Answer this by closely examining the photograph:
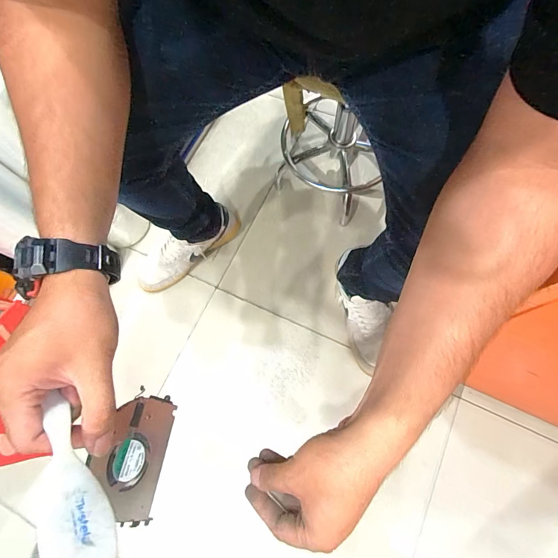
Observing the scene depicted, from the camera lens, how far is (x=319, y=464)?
244mm

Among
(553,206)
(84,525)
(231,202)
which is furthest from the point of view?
(231,202)

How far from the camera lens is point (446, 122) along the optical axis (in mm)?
313

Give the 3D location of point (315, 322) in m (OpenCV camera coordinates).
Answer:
(0.086, 0.103, 0.796)

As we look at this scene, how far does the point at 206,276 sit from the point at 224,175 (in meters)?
0.30

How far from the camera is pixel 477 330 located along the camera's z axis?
0.22 meters

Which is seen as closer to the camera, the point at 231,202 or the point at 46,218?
the point at 46,218

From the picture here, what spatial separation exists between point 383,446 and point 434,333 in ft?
0.28

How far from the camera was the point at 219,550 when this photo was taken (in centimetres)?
74.1

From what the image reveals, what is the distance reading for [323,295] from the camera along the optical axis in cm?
81.5

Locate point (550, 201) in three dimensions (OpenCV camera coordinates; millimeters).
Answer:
(170, -48, 209)

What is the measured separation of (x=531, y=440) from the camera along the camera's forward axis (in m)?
0.71

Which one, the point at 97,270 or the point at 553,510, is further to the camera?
the point at 553,510

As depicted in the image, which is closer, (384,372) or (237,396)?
(384,372)

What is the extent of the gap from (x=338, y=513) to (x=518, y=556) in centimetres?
69.3

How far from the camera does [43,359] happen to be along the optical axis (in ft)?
0.72

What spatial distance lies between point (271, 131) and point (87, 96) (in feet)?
2.54

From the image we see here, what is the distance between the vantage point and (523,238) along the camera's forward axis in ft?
0.70

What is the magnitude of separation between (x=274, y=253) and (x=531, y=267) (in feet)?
2.17

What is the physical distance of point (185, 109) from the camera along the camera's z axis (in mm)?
402

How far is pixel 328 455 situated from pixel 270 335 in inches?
21.65

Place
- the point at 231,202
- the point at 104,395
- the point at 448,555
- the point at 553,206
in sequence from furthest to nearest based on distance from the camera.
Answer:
the point at 231,202, the point at 448,555, the point at 104,395, the point at 553,206

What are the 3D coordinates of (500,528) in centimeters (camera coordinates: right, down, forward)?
(44.0, 49.6, 66.5)
